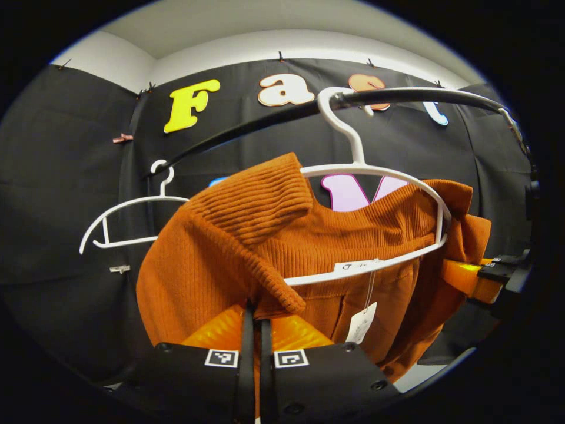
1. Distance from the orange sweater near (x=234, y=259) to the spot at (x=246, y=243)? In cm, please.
1.5 cm.
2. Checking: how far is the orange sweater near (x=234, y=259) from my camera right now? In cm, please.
10.5 cm.
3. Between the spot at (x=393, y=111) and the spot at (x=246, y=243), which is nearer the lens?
The spot at (x=246, y=243).
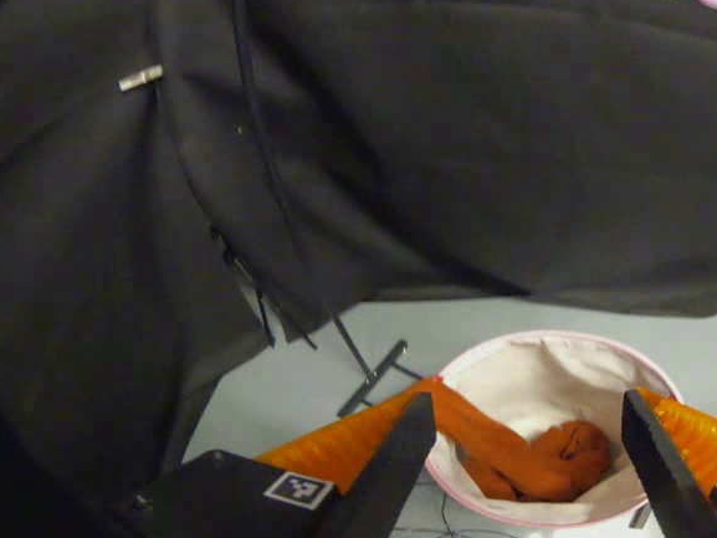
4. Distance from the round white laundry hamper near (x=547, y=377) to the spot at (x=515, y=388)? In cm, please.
6.1 cm.
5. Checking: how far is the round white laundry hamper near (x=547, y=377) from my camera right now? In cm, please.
55.4 cm.
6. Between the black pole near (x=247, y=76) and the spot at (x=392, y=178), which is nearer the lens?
The black pole near (x=247, y=76).
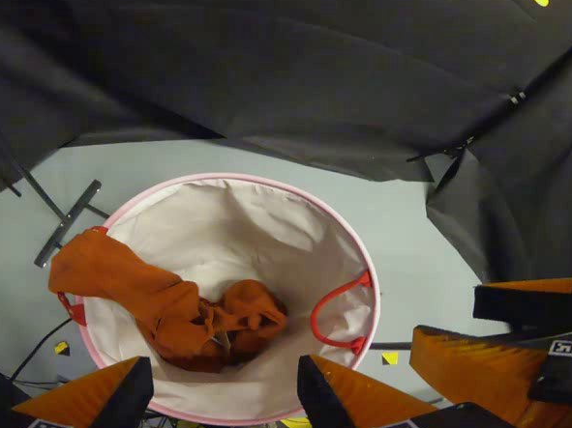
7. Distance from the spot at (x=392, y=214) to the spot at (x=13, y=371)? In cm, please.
140.5 cm.
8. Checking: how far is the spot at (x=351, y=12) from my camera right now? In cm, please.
48.6 cm.
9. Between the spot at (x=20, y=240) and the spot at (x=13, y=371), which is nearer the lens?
The spot at (x=13, y=371).
